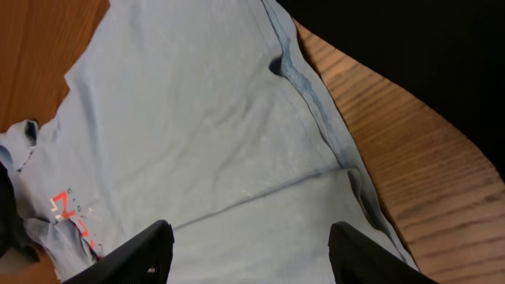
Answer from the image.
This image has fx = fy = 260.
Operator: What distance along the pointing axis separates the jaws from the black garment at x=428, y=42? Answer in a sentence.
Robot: Moving straight along its axis, the tool tip reaches the level of the black garment at x=428, y=42 after 6.6 cm.
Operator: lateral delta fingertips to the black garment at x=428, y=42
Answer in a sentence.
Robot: With respect to the gripper tips, the lateral displacement of the black garment at x=428, y=42 is 9.0 cm to the right.
